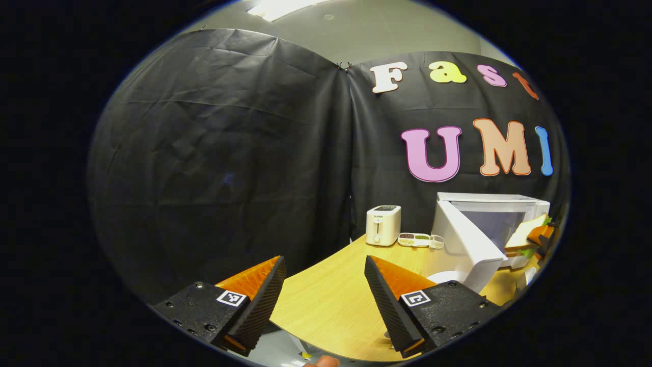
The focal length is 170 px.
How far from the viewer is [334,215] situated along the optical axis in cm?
83.9

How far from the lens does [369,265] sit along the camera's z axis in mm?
124

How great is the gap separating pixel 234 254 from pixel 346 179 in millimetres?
697

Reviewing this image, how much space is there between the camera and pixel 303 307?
25.1 centimetres

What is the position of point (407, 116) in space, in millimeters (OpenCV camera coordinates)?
(443, -423, 722)

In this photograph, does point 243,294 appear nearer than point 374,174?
Yes

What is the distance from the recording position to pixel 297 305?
25.9 cm

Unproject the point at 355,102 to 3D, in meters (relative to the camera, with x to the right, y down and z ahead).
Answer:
(0.206, -0.652, 0.965)

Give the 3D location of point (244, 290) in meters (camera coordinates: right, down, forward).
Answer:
(-0.050, 0.073, 0.072)

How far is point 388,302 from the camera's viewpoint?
0.216 feet

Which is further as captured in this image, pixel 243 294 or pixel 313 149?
pixel 313 149

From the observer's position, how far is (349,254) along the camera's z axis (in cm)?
54.4

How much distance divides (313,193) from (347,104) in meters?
0.706

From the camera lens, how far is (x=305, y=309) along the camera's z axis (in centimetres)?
24.5

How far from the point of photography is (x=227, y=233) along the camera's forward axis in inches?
17.66

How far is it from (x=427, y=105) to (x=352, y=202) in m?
0.755

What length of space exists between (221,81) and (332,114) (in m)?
0.614

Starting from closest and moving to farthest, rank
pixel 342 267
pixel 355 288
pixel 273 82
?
1. pixel 355 288
2. pixel 342 267
3. pixel 273 82

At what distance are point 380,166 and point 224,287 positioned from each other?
893mm

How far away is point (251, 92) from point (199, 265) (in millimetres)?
743

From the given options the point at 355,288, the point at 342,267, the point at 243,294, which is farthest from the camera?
the point at 342,267

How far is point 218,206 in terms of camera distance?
17.18 inches

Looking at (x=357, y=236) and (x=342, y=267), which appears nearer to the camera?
(x=342, y=267)
